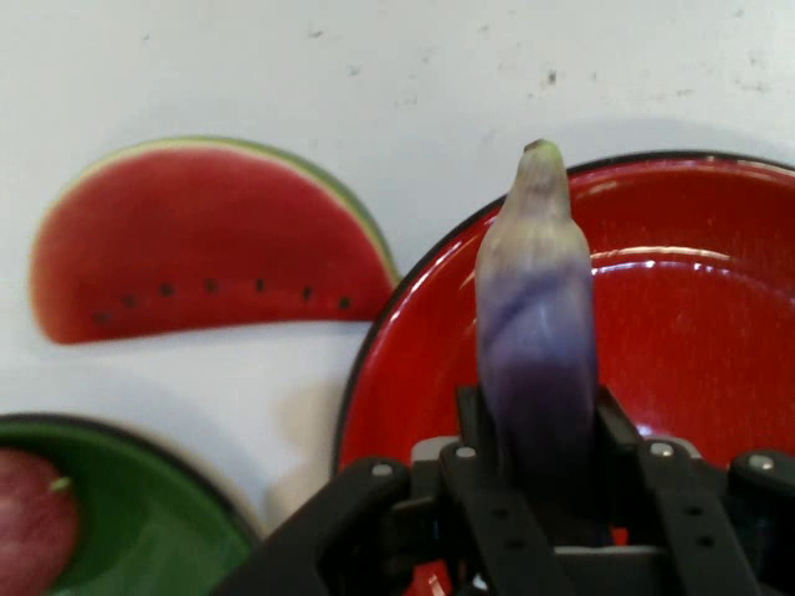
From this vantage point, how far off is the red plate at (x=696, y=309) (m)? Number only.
0.293
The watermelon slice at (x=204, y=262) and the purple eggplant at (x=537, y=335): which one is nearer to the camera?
purple eggplant
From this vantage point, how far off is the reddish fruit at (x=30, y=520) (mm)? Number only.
269
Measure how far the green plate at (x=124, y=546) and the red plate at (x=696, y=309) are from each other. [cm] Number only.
24.1
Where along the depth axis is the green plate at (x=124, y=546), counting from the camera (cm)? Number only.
29.6
